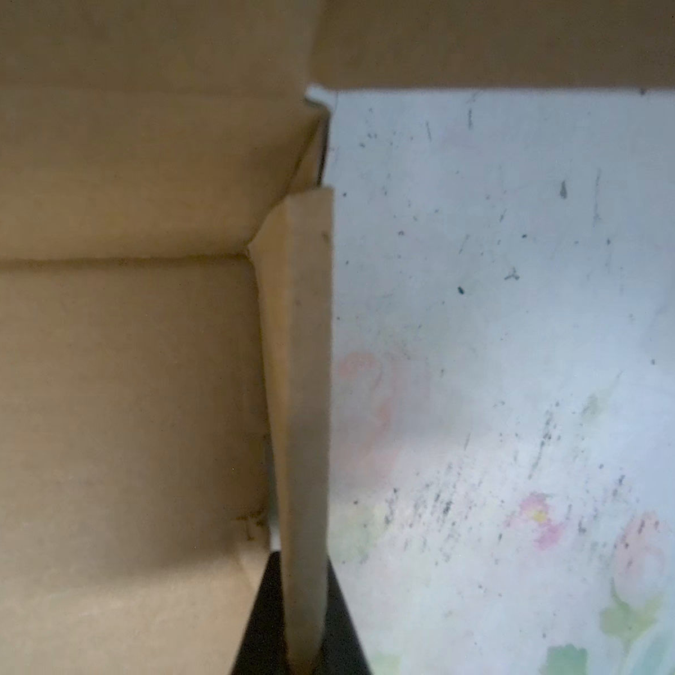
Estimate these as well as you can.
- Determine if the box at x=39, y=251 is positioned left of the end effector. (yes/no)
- yes
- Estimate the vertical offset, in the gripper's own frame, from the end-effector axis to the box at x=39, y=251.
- up 6.8 cm
